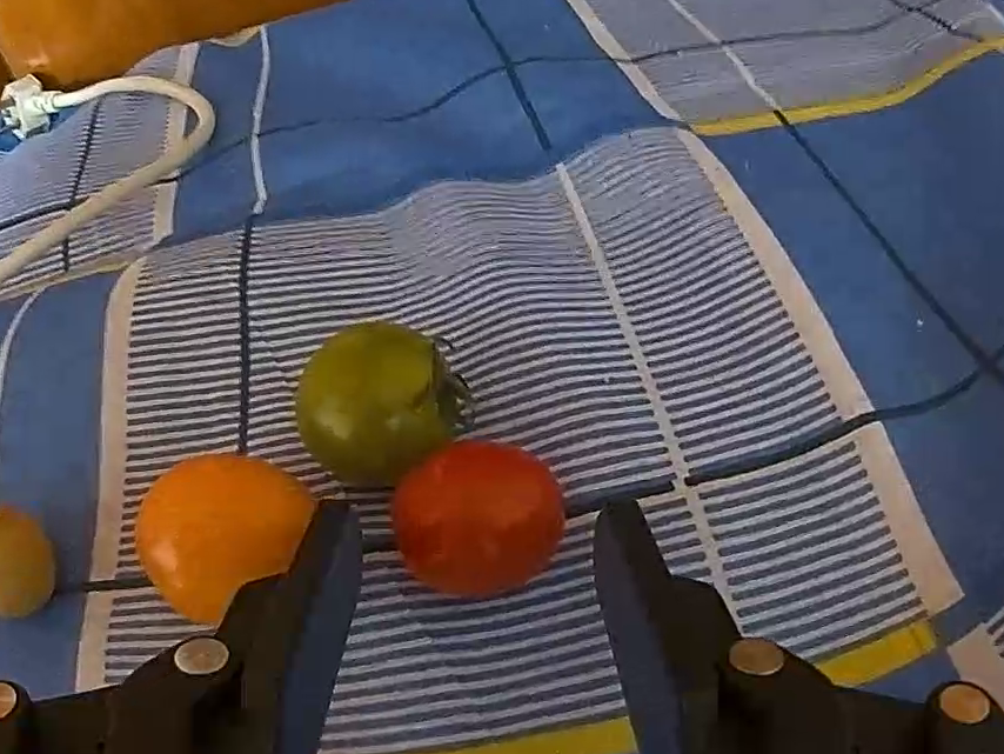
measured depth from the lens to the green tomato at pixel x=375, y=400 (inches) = 5.4
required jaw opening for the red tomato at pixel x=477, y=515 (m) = 0.031
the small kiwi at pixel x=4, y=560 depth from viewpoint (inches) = 5.2
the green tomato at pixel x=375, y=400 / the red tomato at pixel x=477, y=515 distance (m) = 0.031
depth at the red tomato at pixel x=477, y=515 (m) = 0.121
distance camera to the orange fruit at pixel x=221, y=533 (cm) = 12.1
